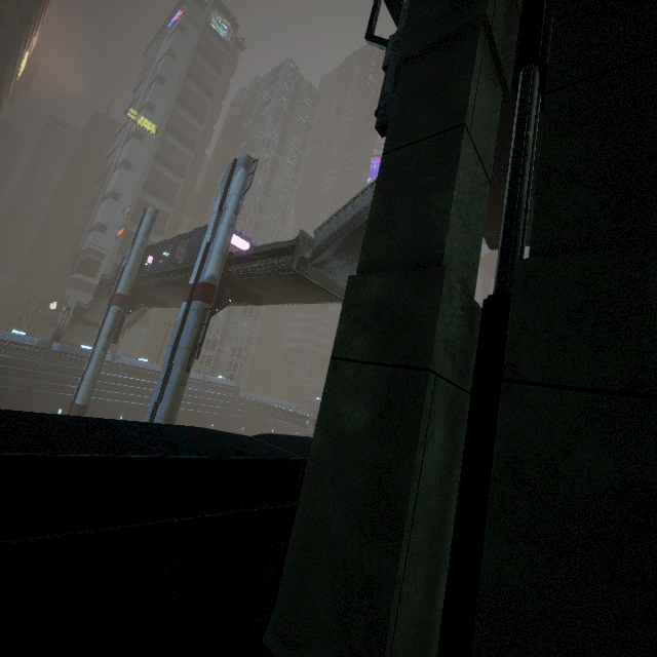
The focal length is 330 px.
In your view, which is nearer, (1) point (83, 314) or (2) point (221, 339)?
(1) point (83, 314)

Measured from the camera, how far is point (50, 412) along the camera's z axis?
34.2 metres

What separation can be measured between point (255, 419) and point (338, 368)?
2140 inches

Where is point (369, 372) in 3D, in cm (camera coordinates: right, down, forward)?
(26, 28, 214)

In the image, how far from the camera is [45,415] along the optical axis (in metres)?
2.60

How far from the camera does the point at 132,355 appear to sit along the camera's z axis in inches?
2255

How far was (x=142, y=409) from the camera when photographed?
40.6m

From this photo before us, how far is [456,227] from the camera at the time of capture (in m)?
2.24

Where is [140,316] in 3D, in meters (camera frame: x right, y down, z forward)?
(-23.37, -1.46, 40.75)

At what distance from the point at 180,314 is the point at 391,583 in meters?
18.7

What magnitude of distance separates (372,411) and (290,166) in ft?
273

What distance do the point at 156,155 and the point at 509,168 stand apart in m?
68.6

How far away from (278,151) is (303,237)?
232ft

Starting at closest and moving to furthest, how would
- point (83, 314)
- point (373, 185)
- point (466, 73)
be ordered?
point (466, 73) → point (373, 185) → point (83, 314)

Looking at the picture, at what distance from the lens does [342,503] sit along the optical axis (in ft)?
6.49

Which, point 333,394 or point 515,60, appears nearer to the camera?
point 333,394

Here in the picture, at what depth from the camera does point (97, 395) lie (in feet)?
121

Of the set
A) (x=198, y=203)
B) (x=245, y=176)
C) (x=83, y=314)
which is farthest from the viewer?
(x=198, y=203)

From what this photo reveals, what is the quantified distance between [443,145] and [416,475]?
2232 mm

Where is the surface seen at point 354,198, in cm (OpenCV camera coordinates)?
(114, -567, 1434)

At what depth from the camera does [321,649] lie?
1795 millimetres

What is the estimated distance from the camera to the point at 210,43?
209ft
